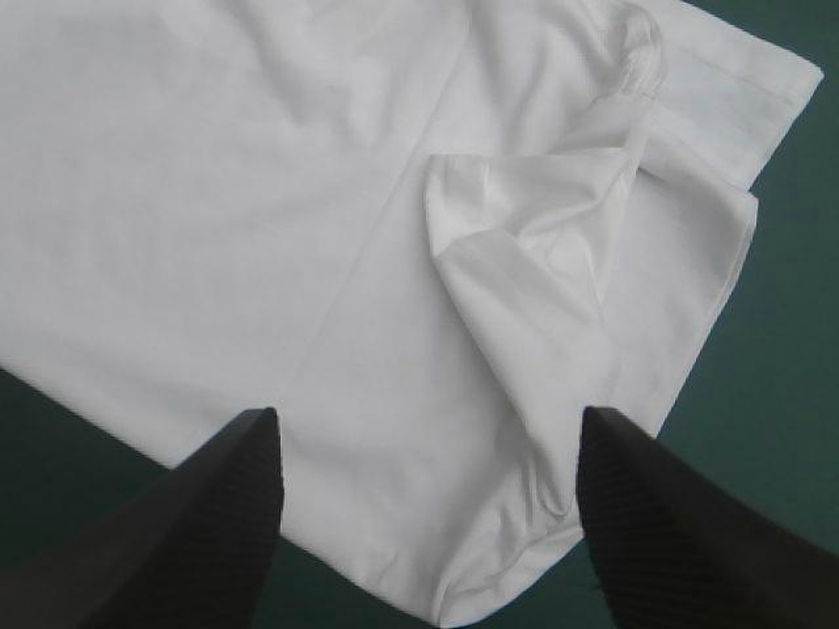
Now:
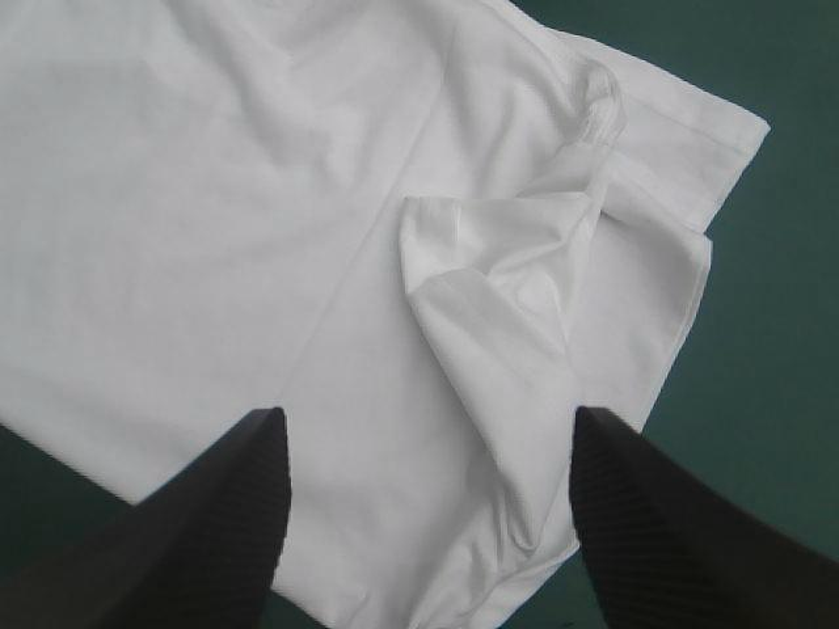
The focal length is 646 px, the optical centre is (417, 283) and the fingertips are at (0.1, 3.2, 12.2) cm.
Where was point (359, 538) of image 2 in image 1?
[387, 499]
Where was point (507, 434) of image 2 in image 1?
[538, 401]
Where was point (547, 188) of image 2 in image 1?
[581, 143]
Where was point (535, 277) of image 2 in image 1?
[567, 238]
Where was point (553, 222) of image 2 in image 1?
[588, 180]
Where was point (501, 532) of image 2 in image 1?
[531, 497]
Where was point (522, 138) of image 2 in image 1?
[555, 89]
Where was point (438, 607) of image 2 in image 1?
[468, 568]
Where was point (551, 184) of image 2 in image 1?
[585, 139]
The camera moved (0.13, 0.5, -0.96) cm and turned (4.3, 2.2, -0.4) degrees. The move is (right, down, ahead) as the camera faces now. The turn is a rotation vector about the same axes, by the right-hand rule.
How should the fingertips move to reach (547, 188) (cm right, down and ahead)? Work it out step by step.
Match in image 1: (581, 143)
Lens distortion: small
With the camera's turn undone = (581, 143) rotated by (-4.3, -2.2, 0.4) degrees = (554, 195)
Parallax in x = 554 - 547 = 7 px, too small to triangulate
Estimated depth ~ 31.1 cm
Right of the camera = (x - centre x) * depth / focal length = (547 - 417) * 31.1 / 646 = 6.3 cm
Down from the camera = (y - centre y) * depth / focal length = (188 - 283) * 31.1 / 646 = -4.6 cm
From the fingertips = (right, down, depth) - fingertips = (6.3, -4.6, 31.1) - (0.1, 3.2, 12.2) = (6.2, -7.8, 18.9) cm
Would the fingertips close on that exact spot? no
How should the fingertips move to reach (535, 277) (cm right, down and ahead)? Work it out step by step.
Match in image 1: (567, 238)
Lens distortion: small
With the camera's turn undone = (567, 238) rotated by (-4.3, -2.2, 0.4) degrees = (541, 288)
Parallax in y = 288 - 277 = 11 px
Pixels from centre = 288 - 283 = 5 px
Depth = (focal length * move down - pixels from centre * move ahead) / parallax = (646 * 0.5 - 5 * (-0.96)) / 11 = (323 - (-4.8)) / 11 = 327.8 / 11 = 29.8 cm
Right of the camera = (x - centre x) * depth / focal length = (535 - 417) * 29.8 / 646 = 5.4 cm
Down from the camera = (y - centre y) * depth / focal length = (277 - 283) * 29.8 / 646 = -0.3 cm
From the fingertips = (right, down, depth) - fingertips = (5.4, -0.3, 29.8) - (0.1, 3.2, 12.2) = (5.3, -3.5, 17.6) cm
Would the fingertips close on that exact spot? no
